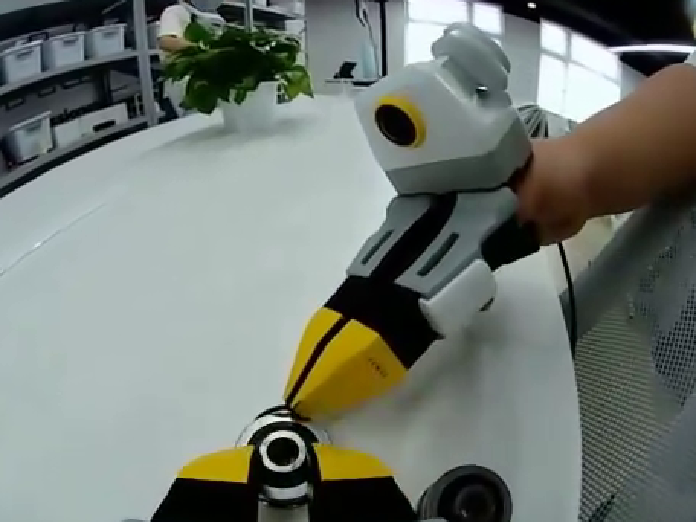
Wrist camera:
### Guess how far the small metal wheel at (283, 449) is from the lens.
about 11.3 cm

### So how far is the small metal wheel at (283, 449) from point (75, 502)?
about 11.4 cm

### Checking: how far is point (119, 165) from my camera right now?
about 54.9 cm

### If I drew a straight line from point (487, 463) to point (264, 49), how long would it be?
about 78.5 cm

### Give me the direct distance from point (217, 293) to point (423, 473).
about 17.8 cm

